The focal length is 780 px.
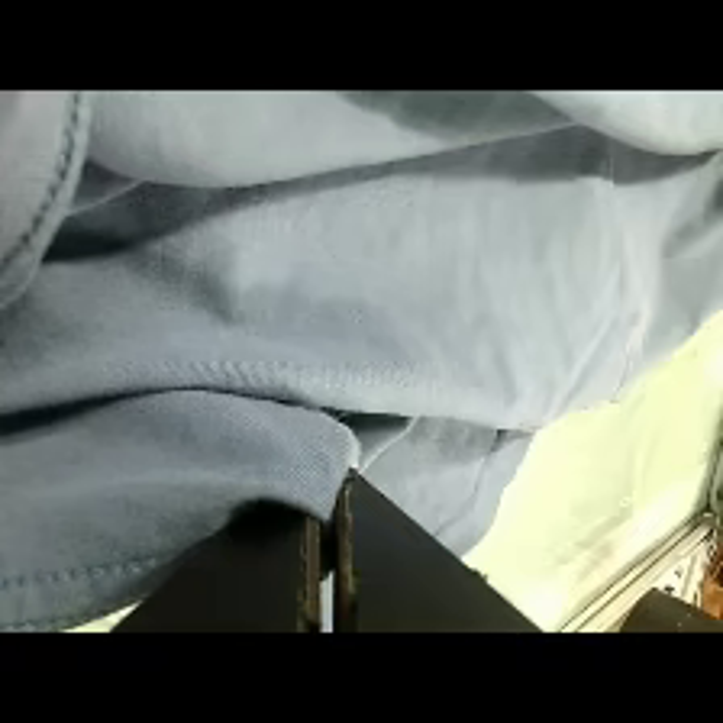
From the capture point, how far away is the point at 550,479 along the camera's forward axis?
0.418 meters

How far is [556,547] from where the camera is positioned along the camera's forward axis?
17.99 inches

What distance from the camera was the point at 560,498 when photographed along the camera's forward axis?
437 mm

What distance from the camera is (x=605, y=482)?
0.480m

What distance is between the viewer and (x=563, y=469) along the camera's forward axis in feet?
1.396

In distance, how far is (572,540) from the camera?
0.471 metres

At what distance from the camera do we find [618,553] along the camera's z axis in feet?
1.779

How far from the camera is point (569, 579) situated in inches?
19.24

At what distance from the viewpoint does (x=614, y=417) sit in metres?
0.455
